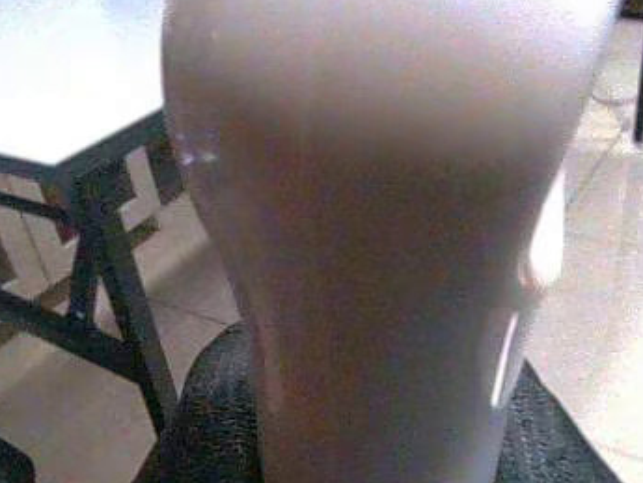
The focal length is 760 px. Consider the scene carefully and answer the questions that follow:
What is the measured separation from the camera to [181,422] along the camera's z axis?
7.0 centimetres

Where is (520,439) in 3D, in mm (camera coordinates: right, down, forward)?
(18, 18, 67)

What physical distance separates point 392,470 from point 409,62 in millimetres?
30

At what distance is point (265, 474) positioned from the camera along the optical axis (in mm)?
62

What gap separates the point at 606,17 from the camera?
2.57 inches

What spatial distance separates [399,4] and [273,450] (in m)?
0.035

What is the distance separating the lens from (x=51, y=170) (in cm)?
45.9

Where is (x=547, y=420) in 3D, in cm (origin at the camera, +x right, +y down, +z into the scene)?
(2.1, 1.7, 7.0)

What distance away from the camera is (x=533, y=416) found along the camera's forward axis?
0.069m

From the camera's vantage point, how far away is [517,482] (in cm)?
6.4

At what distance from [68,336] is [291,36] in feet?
2.245

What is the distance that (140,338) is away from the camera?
61.1cm

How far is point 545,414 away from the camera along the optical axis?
2.77 inches

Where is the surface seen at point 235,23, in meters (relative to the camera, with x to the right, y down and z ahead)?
(-0.007, -0.017, 0.061)

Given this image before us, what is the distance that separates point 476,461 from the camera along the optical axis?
0.185 feet
